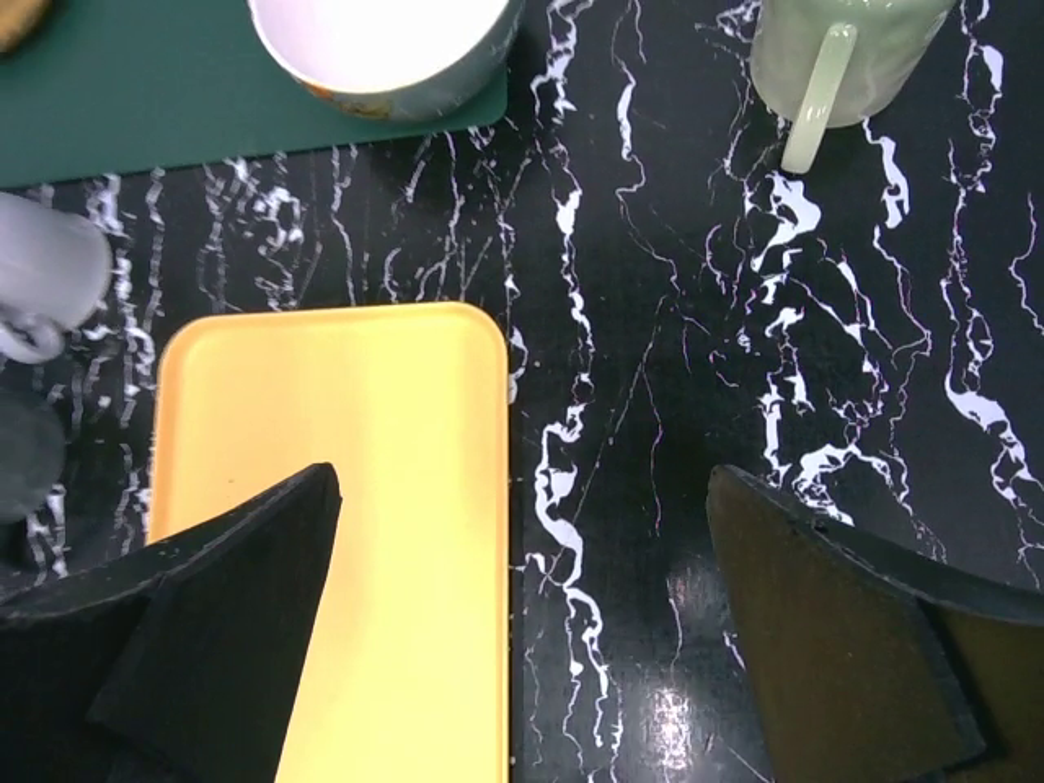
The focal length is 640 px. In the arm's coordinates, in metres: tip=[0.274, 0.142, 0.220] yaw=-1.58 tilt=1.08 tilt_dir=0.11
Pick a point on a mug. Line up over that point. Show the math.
Mug: pixel (56, 256)
Spot straight below the gripper: (609, 504)
Gap right in the image: about -0.331 m
Gap up in the image: about 0.156 m
Image right, in the arm's axes = (cos(yaw), sin(yaw)) = (cos(-1.58), sin(-1.58)) = (-0.009, -1.000)
Image up, in the arm's axes = (-sin(yaw), cos(yaw)) = (1.000, -0.009)
Move = gap right * image right + gap up * image up = -0.331 * (-0.009, -1.000) + 0.156 * (1.000, -0.009) = (0.159, 0.330) m
New position = tip + move = (0.274, 0.142) + (0.159, 0.330) = (0.433, 0.472) m
Distance to move = sqrt(0.159^2 + 0.330^2) = 0.366 m
Lined up to begin with (within 0.02 m)? 0.366 >= 0.02, so no
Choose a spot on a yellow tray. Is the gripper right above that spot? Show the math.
Yellow tray: pixel (382, 392)
Spot straight below the gripper: (609, 504)
Gap right in the image: about -0.130 m
Gap up in the image: about 0.068 m
Image right, in the arm's axes = (cos(yaw), sin(yaw)) = (cos(-1.58), sin(-1.58)) = (-0.009, -1.000)
Image up, in the arm's axes = (-sin(yaw), cos(yaw)) = (1.000, -0.009)
Move = gap right * image right + gap up * image up = -0.130 * (-0.009, -1.000) + 0.068 * (1.000, -0.009) = (0.069, 0.129) m
New position = tip + move = (0.274, 0.142) + (0.069, 0.129) = (0.343, 0.271) m
Distance to move = sqrt(0.069^2 + 0.129^2) = 0.146 m
Lined up (within 0.02 m)? 0.146 >= 0.02, so no
